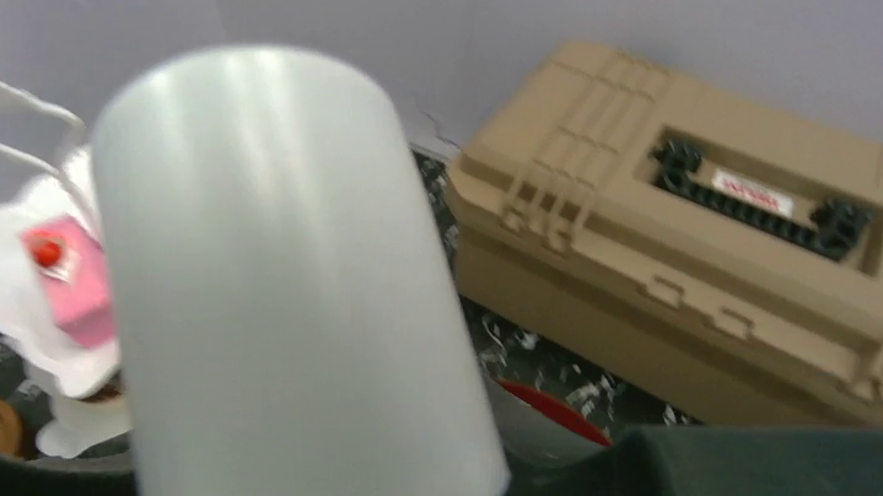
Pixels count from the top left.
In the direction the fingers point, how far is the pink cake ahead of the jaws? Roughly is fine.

4 inches in the pointing direction.

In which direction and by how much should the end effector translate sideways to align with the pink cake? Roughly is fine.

Probably 6 inches left.

